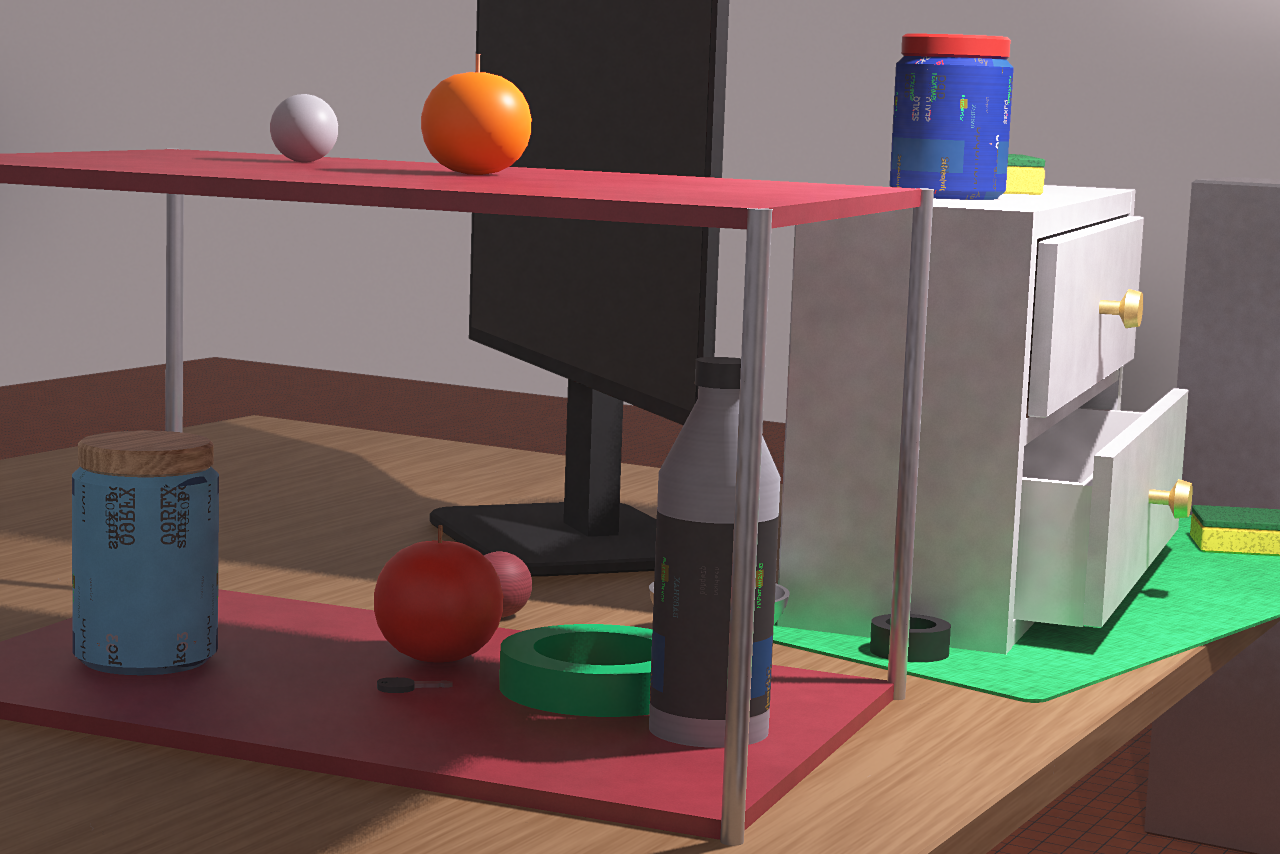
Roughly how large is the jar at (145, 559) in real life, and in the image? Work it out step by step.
True size: about 13.9 cm
Edges: (145, 431), (145, 674)
Apparent size = 674 - 431 = 243 px
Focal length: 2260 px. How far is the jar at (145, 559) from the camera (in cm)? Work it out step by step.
Distance = focal length * true size / apparent size = 2260 * 13.9 / 243 = 129.3 cm
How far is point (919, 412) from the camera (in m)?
1.298
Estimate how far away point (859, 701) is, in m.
1.280
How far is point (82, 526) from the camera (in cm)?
127.3
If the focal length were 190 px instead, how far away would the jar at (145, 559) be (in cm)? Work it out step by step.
Distance = focal length * true size / apparent size = 190 * 13.9 / 243 = 10.9 cm
